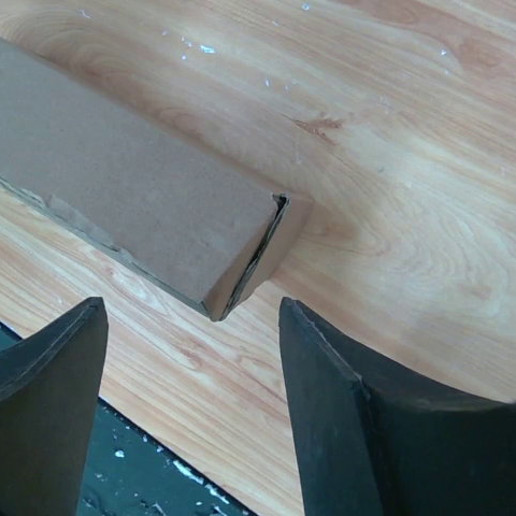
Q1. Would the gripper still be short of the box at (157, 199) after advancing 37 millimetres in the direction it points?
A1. No

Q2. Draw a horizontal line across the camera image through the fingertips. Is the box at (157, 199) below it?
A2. No

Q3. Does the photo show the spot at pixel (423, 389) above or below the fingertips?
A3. Below

